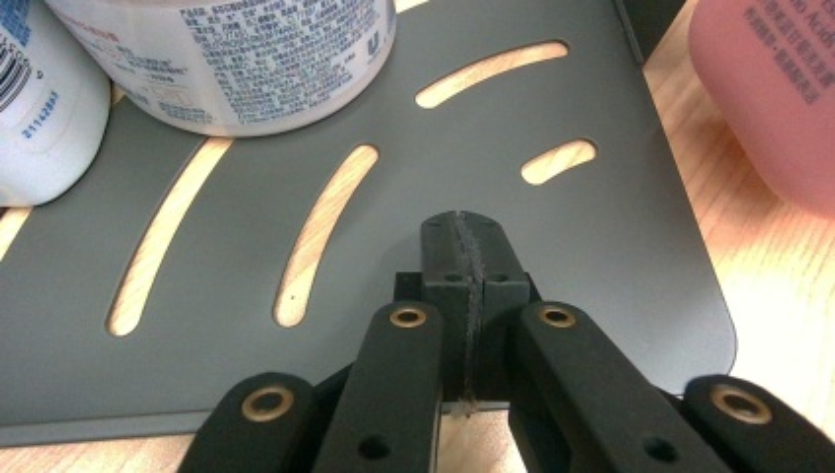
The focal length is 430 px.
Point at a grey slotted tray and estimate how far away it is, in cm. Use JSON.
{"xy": [601, 229], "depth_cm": 11.7}
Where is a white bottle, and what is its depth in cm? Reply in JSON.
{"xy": [235, 67], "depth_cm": 10.0}
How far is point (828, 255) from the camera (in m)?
0.12
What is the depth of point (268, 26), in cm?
9.2
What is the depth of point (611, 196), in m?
0.12
